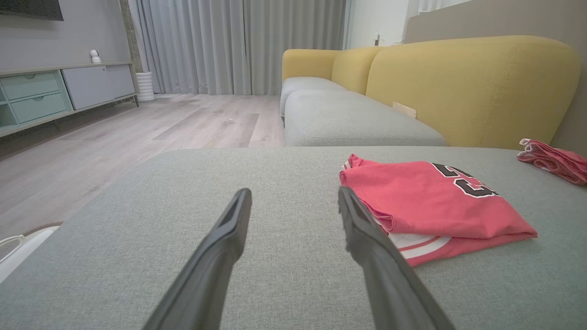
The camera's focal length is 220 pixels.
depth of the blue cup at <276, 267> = not found
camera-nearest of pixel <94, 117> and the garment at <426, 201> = the garment at <426, 201>
